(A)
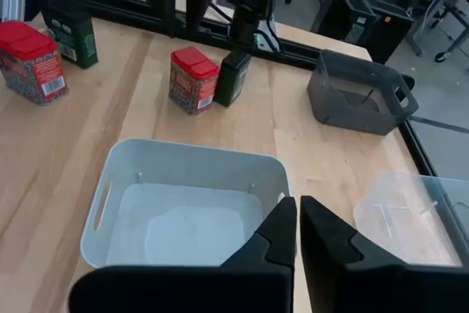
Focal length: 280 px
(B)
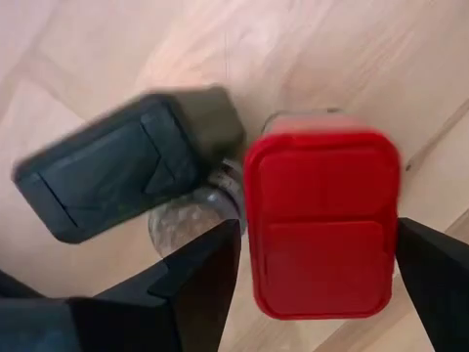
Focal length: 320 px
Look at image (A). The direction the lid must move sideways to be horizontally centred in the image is right.
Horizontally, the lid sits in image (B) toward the right.
